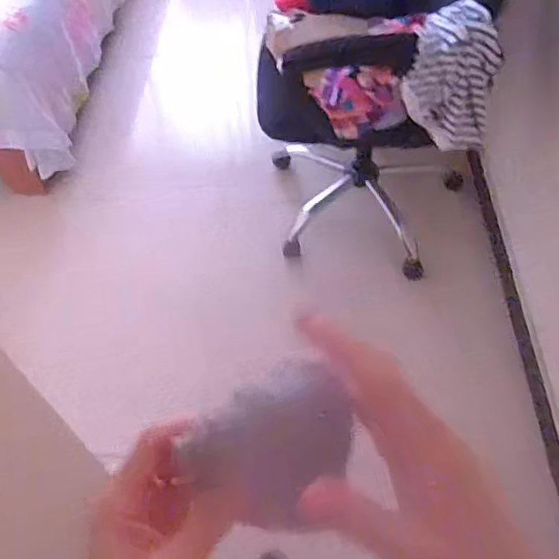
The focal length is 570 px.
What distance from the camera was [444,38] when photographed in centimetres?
99.8

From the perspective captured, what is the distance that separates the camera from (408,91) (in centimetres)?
109.4

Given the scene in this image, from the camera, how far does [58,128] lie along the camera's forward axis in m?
1.808

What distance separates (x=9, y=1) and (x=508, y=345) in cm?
183.0

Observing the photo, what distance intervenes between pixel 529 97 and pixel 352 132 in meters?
0.508

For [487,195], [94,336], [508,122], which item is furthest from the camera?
[94,336]

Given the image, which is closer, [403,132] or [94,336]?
[403,132]

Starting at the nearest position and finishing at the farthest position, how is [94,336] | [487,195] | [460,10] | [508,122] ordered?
[460,10]
[508,122]
[487,195]
[94,336]

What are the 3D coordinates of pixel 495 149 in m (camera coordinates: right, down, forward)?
(0.587, -0.357, 1.535)

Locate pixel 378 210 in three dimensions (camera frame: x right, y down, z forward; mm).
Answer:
(283, -204, 1631)

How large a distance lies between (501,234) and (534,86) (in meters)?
0.427

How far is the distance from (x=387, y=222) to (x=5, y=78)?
46.99 inches

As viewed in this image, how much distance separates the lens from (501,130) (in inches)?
58.96

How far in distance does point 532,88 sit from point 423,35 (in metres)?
0.497

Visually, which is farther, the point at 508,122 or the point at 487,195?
the point at 487,195

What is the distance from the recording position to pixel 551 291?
1400 millimetres

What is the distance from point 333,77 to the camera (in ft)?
3.896

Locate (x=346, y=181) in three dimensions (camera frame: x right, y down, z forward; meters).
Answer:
(0.195, -0.290, 1.641)

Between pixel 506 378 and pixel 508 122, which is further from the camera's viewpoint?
pixel 506 378

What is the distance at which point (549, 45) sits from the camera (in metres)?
1.256

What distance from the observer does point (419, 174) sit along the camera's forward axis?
1.624 m

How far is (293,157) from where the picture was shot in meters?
1.807

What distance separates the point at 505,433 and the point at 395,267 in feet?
1.689
